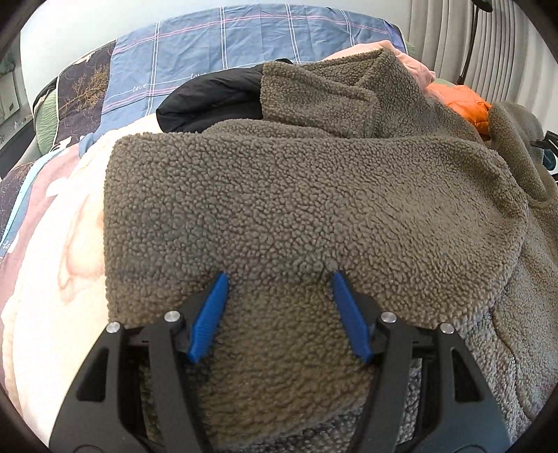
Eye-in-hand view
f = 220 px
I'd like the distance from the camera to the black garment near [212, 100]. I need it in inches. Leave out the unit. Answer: 8.7
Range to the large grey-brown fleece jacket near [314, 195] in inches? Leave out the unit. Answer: 5.2
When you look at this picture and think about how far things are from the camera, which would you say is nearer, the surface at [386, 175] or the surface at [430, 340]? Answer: surface at [430, 340]
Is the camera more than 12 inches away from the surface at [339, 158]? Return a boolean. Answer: False
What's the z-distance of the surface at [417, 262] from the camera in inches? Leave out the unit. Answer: 4.3
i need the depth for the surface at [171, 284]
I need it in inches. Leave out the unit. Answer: 4.1
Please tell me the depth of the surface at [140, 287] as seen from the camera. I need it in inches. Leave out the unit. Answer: 3.9
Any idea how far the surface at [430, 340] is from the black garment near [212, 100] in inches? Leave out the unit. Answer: 11.4
